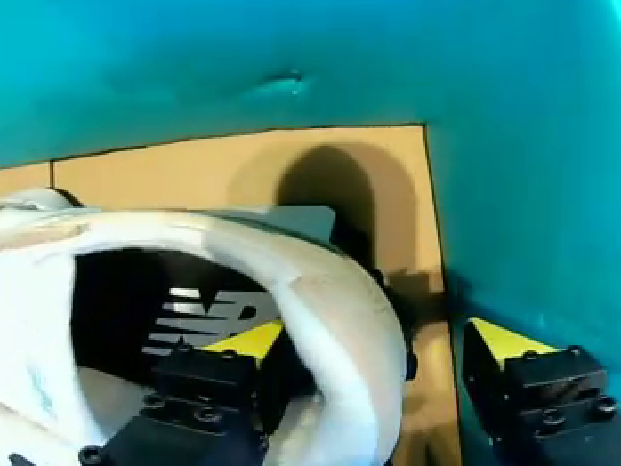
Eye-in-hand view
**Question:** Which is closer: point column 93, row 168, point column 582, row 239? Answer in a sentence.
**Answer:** Checking point column 93, row 168 against point column 582, row 239, the one with less depth is point column 582, row 239.

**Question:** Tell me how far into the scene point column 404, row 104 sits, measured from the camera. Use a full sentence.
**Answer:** The camera's distance to point column 404, row 104 comes out to 6.3in.

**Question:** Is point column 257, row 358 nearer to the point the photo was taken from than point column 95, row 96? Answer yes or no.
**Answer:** yes

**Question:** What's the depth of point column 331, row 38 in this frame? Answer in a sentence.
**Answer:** From where the picture was taken, point column 331, row 38 is about 4.1in away.

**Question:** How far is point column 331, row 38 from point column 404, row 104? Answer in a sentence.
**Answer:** Measured in 3D, the distance from point column 331, row 38 to point column 404, row 104 is 2.6in.

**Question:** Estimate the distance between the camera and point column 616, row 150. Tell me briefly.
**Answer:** Point column 616, row 150 lies at roughly 2.5in from the camera.

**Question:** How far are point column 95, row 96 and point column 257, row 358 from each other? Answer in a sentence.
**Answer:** The distance of point column 95, row 96 from point column 257, row 358 is about 4.3in.

